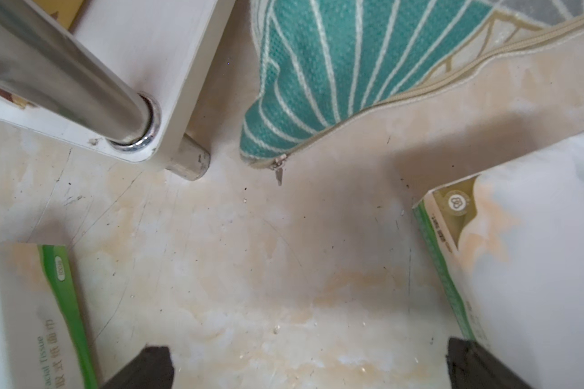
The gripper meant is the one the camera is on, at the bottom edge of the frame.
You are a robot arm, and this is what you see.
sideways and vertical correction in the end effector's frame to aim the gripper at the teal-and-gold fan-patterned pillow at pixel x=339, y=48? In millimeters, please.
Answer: Right 9 millimetres, up 84 millimetres
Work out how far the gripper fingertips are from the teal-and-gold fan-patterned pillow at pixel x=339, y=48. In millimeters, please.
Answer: Around 96 millimetres
